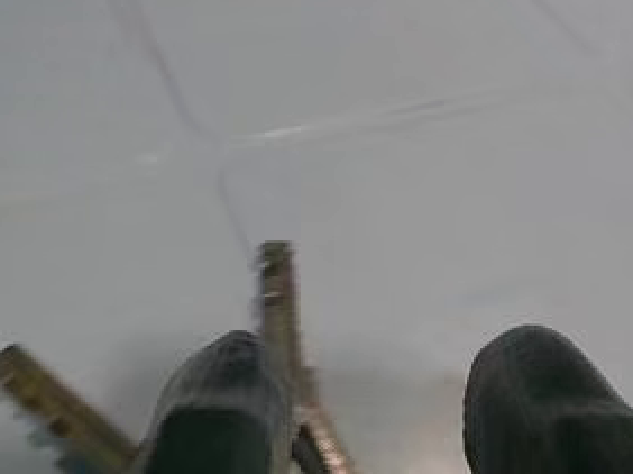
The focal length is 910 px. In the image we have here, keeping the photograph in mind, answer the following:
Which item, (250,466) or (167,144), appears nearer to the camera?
(250,466)

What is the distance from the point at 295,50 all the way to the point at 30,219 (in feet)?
0.263

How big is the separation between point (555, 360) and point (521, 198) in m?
0.096

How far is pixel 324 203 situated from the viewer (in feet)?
0.554

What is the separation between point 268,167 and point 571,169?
6.5 cm

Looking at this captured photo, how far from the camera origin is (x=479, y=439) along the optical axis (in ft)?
0.303

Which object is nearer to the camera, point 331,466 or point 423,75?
point 331,466

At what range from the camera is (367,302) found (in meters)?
0.150

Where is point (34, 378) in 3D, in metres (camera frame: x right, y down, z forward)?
(-0.038, 0.019, 0.122)

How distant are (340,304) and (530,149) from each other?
2.71 inches

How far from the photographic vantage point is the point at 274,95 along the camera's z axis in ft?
0.633

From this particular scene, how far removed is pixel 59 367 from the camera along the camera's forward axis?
129 millimetres

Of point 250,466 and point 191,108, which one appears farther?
point 191,108

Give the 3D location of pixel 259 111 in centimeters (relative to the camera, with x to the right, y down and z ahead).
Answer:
(-1.2, -2.6, 18.8)

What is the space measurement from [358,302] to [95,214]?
1.88 inches

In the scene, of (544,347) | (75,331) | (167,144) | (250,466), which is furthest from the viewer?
(167,144)

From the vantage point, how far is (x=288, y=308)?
0.144m

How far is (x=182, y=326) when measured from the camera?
139 mm

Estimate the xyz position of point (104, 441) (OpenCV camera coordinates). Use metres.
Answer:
(-0.028, 0.027, 0.115)

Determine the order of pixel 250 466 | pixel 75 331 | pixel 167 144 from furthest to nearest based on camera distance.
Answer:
1. pixel 167 144
2. pixel 75 331
3. pixel 250 466

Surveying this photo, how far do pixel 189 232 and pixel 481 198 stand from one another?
5.9 centimetres

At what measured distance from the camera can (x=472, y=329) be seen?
150 millimetres

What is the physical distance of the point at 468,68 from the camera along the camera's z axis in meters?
0.215
